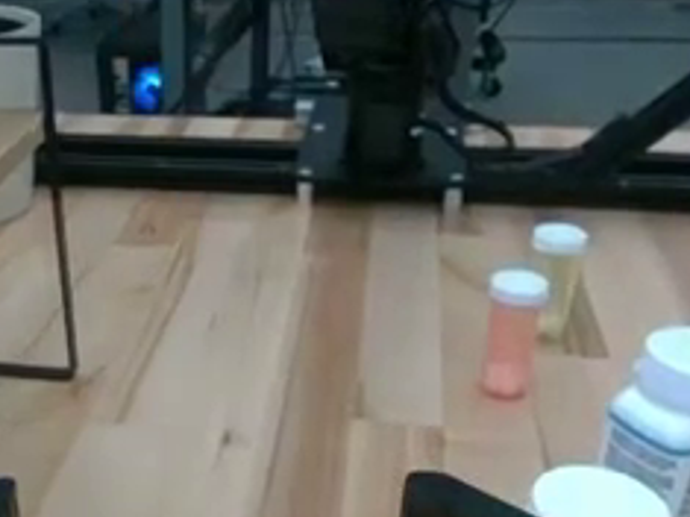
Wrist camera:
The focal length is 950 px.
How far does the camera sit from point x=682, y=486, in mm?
396 mm.
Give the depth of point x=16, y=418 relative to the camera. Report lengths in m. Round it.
0.46 m.
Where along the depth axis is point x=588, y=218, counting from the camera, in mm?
745 mm.
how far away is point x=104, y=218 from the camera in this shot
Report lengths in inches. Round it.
28 in.
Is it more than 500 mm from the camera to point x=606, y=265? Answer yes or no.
Yes.
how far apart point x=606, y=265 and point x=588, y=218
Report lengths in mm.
80 mm.
